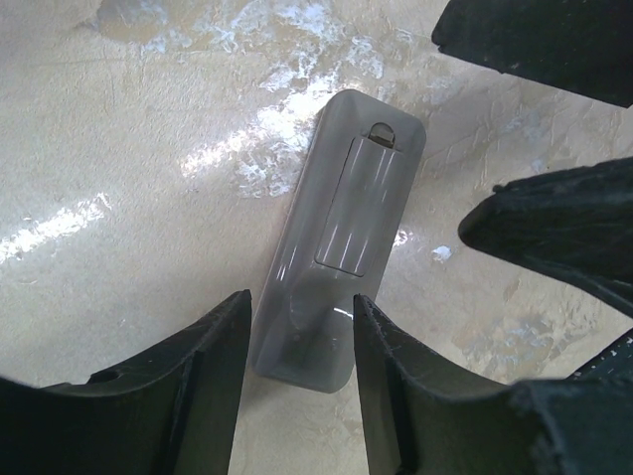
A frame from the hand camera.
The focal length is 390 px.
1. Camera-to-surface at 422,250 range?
198 mm
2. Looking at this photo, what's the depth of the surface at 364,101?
167 mm
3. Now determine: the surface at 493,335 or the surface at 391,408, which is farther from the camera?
the surface at 493,335
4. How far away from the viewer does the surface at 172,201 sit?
168 mm
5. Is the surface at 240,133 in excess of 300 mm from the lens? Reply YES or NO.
NO
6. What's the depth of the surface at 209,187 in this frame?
172 mm
